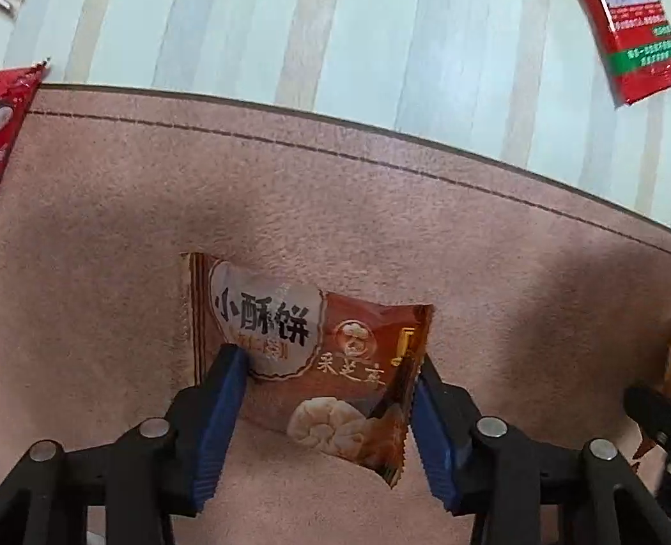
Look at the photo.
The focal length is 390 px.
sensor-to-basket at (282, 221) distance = No basket in view
the table mat at (62, 263) depth from viewpoint = 12.4 cm
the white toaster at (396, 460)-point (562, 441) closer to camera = No white toaster visible
